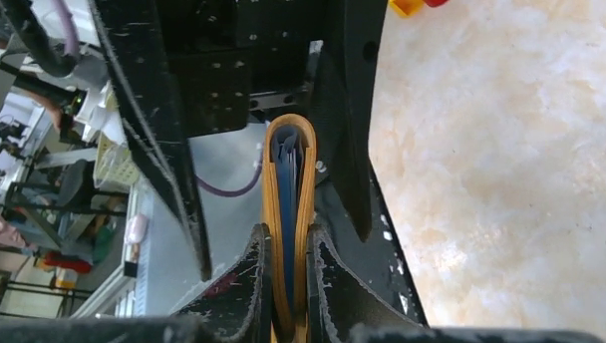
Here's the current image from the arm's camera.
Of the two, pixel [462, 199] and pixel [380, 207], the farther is pixel [380, 207].
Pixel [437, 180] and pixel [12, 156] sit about 3003 millimetres from each other.
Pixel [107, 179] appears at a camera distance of 920 millimetres.
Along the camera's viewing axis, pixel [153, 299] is 684 millimetres out.
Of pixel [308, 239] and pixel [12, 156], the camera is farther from pixel [12, 156].
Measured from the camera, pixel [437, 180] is 366 millimetres away.
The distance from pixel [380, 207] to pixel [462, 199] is 84 millimetres.
